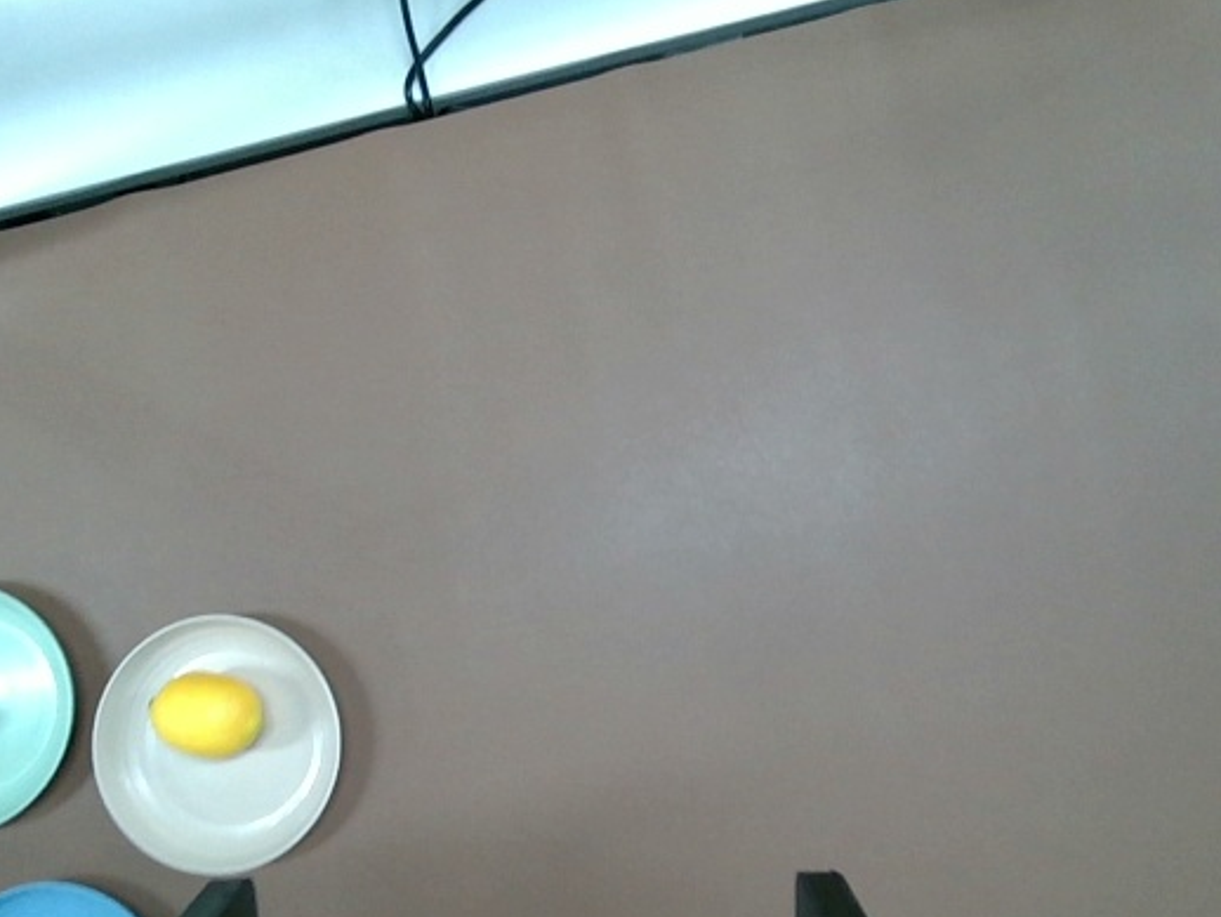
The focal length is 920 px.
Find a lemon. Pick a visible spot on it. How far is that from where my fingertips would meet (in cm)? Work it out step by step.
Where the fingertips would meet: at (529, 887), depth ≈ 16.4 cm
Lemon: at (203, 715), depth ≈ 66.6 cm
Ahead = object depth − fingertip depth = 66.6 − 16.4 = 50.2 cm
Right of the fingertips ≈ -27.2 cm
Down from the fingertips ≈ 5.8 cm
Straight-line distance = √(ahead² + right² + down²) = √(50.2² + (-27.2)² + 5.8²) = 57.4 cm
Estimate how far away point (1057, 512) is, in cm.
68.7
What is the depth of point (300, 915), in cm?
71.3
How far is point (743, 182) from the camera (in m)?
0.72
